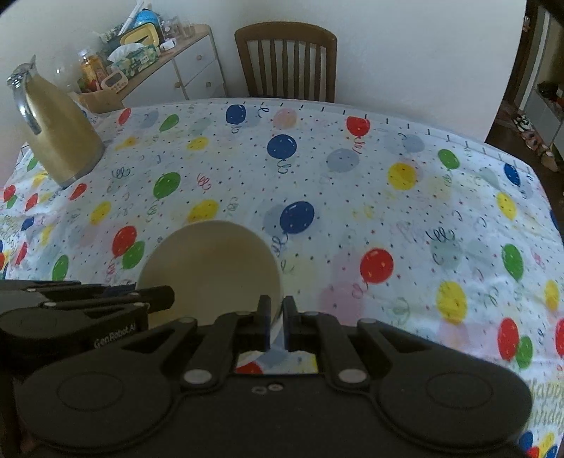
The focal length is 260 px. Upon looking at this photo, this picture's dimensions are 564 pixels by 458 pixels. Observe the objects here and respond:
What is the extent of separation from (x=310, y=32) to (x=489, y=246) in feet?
2.875

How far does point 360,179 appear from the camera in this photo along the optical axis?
326 millimetres

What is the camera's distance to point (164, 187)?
1.183 ft

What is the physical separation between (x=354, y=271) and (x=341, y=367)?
0.214 metres

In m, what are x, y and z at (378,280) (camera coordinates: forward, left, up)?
(0.256, -0.106, -0.042)

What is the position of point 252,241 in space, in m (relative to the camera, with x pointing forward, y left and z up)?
(0.171, 0.015, -0.001)

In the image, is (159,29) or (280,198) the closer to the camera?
(280,198)

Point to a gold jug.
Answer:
(53, 130)

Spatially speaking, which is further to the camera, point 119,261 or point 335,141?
point 335,141

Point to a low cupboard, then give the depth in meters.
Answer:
[183, 67], 0.773 meters

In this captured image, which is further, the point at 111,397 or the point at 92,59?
the point at 92,59

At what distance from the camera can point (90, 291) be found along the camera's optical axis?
0.478 feet

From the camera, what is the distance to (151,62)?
660mm

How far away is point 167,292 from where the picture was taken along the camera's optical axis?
0.543 feet

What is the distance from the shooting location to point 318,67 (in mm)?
819

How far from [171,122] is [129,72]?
0.421m

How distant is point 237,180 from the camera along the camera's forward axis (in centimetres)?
34.8

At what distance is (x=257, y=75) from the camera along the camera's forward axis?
3.284 feet

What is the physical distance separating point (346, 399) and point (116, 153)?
552 millimetres
